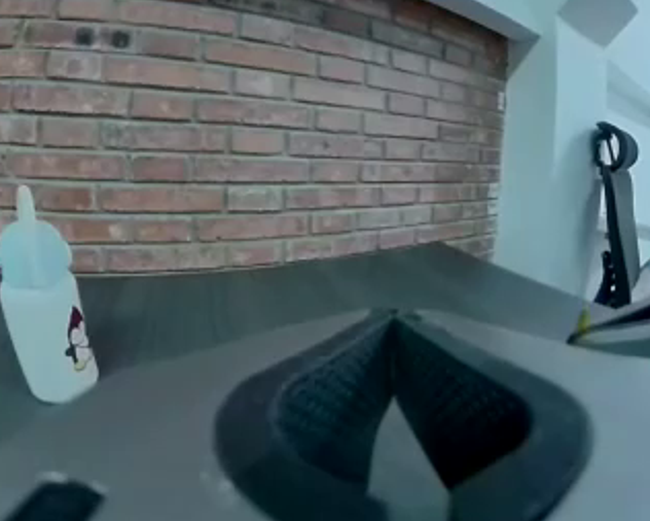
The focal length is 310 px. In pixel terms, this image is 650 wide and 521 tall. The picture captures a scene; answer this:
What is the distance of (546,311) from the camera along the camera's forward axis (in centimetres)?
48.6

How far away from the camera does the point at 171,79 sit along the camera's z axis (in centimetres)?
50.4

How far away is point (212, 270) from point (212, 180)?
0.18m

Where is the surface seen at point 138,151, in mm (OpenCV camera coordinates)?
(-354, -178, 535)

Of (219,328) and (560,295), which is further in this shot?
(560,295)

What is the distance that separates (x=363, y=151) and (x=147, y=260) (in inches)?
20.19

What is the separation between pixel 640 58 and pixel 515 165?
4.197 ft

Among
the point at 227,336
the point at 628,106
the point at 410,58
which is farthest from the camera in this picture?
the point at 628,106

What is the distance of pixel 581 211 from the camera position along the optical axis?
816mm

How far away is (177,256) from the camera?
2.063 feet

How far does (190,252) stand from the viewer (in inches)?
24.98

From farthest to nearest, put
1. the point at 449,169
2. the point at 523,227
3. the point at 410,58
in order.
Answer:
1. the point at 523,227
2. the point at 449,169
3. the point at 410,58

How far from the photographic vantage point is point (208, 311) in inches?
20.44

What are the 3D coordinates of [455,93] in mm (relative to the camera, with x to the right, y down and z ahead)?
(357, -455, 722)

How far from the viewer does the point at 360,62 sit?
60.6 cm

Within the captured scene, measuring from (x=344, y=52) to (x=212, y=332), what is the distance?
602 mm

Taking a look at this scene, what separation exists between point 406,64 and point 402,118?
0.464ft

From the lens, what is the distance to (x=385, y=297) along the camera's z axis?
57.4 cm

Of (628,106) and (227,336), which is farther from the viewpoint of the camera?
(628,106)

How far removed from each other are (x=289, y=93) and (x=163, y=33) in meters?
0.27

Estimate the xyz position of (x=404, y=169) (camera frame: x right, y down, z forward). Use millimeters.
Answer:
(197, -224, 745)

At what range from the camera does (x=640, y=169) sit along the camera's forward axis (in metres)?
1.48

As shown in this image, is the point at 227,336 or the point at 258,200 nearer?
the point at 227,336
